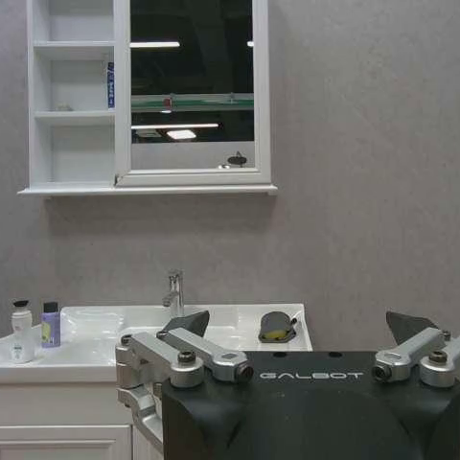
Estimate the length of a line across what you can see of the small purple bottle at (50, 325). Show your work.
Actual size ~ 12.6 cm
Edges: (50, 302), (50, 347)
Apparent size = 347 - 302 = 45 px
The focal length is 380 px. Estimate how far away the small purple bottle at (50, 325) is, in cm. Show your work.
Depth = focal length * actual size / apparent size = 380 * 12.6 / 45 = 106.4 cm
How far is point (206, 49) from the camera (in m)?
1.16
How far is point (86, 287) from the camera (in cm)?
125.0
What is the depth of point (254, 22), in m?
1.15
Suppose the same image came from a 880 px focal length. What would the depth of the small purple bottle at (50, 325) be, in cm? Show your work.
Depth = focal length * actual size / apparent size = 880 * 12.6 / 45 = 246.4 cm
